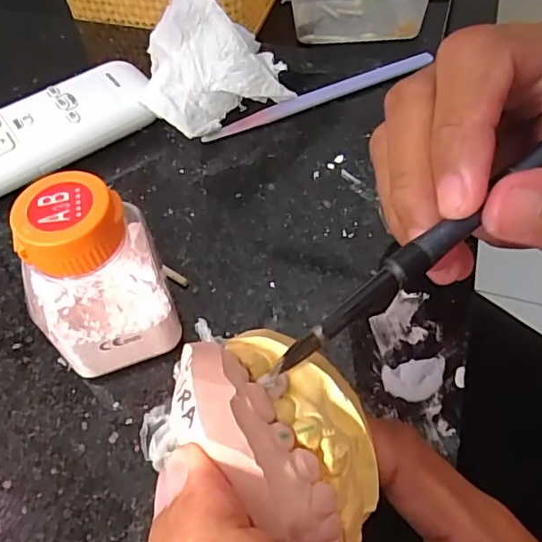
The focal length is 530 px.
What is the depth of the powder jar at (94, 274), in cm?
18.0
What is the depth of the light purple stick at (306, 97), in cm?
29.0
